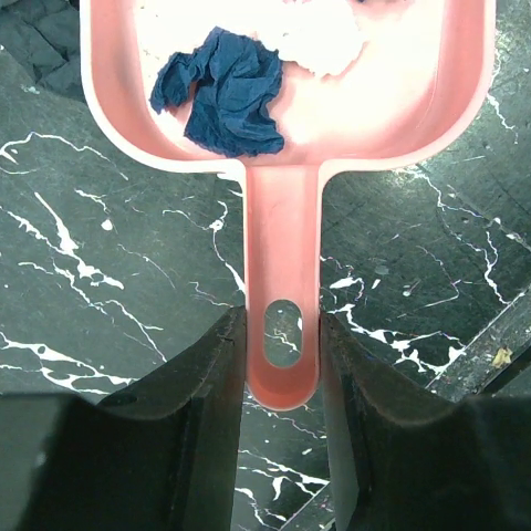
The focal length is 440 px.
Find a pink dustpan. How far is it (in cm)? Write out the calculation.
Pixel: (410, 94)
Edges: (288, 63), (288, 408)
Size in the image = 408 - 63 = 345 px
Physical size: about 13.1 cm
Depth = focal length * physical size / size in the image = 440 * 13.1 / 345 = 16.7 cm
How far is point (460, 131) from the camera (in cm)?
13.5
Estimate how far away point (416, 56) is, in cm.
16.4
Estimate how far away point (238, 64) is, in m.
0.165
